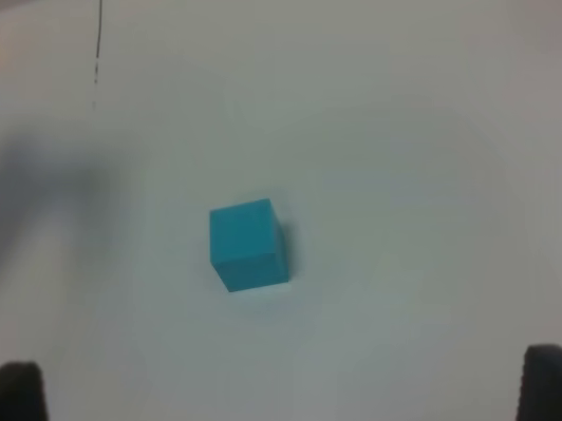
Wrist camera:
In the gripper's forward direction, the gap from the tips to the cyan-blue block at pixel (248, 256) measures 22.7 cm.
